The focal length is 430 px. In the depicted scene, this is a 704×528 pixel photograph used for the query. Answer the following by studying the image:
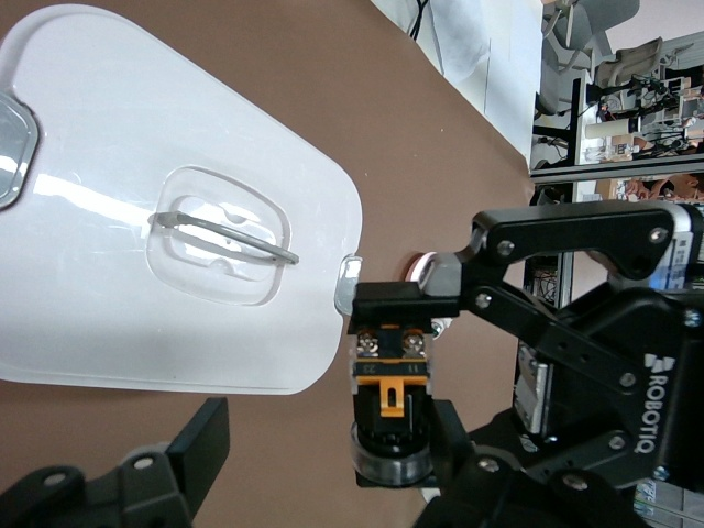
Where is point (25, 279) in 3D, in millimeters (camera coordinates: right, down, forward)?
(-184, 6, 236)

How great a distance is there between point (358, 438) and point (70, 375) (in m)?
0.193

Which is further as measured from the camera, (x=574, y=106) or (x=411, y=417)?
(x=574, y=106)

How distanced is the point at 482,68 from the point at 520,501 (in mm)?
1123

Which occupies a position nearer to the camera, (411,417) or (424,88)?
(411,417)

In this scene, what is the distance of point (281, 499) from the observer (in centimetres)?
59.6

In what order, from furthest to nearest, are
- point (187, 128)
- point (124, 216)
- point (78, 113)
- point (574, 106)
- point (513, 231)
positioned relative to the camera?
1. point (574, 106)
2. point (187, 128)
3. point (124, 216)
4. point (78, 113)
5. point (513, 231)

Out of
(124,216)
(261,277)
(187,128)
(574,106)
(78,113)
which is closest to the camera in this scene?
(78,113)

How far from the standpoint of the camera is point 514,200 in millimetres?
1244

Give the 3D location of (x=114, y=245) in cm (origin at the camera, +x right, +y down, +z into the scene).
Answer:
(-15.5, -1.5, 27.3)

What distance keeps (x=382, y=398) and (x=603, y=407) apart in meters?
0.090

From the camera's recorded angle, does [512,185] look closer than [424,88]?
No

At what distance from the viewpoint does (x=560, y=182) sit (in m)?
1.261

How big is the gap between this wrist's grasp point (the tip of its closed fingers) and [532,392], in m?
0.084

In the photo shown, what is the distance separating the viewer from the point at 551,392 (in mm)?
169

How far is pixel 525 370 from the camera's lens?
177 millimetres

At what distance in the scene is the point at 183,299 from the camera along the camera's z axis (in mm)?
311

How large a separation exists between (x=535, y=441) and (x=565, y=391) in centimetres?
2.7

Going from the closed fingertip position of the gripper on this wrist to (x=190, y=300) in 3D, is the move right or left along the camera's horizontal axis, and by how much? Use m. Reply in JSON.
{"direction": "left", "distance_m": 0.112}

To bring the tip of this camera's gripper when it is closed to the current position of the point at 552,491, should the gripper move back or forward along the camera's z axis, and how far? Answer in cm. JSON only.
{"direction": "back", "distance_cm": 6.3}

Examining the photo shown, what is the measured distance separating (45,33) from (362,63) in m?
0.526

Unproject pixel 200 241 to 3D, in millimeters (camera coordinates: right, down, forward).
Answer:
(-117, -21, 321)

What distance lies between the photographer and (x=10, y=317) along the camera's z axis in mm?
232

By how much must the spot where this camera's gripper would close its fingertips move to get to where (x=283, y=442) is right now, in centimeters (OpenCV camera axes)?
(-9.1, 18.2, 43.1)

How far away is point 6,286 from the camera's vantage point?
0.230m

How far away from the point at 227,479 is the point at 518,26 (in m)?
1.350

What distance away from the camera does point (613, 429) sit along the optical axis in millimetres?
169
